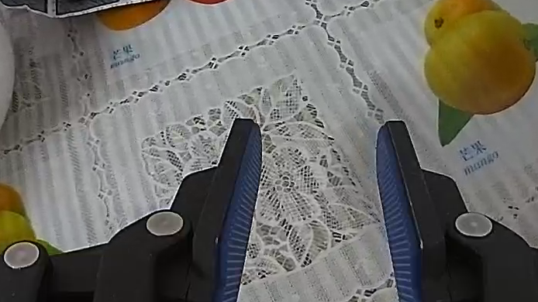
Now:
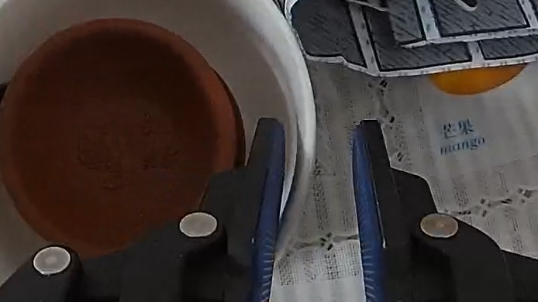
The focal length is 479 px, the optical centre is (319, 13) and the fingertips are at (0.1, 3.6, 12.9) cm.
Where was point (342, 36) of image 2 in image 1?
out of view
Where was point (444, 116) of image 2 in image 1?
[113, 45]
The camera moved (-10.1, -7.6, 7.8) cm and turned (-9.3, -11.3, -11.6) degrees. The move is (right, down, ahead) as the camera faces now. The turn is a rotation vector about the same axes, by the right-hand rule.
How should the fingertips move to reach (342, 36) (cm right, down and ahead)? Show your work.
Same point in image 1: out of view, so can't triangulate
Depth ~ 15.5 cm
Right of the camera = (x - centre x) * depth / focal length = (342 - 319) * 15.5 / 479 = 0.7 cm
Down from the camera = (y - centre y) * depth / focal length = (36 - 13) * 15.5 / 479 = 0.7 cm
Offset = (right, down, depth) - fingertips = (0.7, 0.7, 15.5) - (0.1, 3.6, 12.9) = (0.6, -2.9, 2.6) cm
Between the fingers? no
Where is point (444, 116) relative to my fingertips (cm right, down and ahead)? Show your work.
Same point in image 1: (113, 45)
Lens distortion: too large to triangulate
Depth ~ 16.5 cm
Right of the camera ~ 4.5 cm
Down from the camera ~ 3.7 cm
Offset = (right, down, depth) - fingertips = (4.5, 3.7, 16.5) - (0.1, 3.6, 12.9) = (4.4, 0.1, 3.6) cm
Between the fingers? no
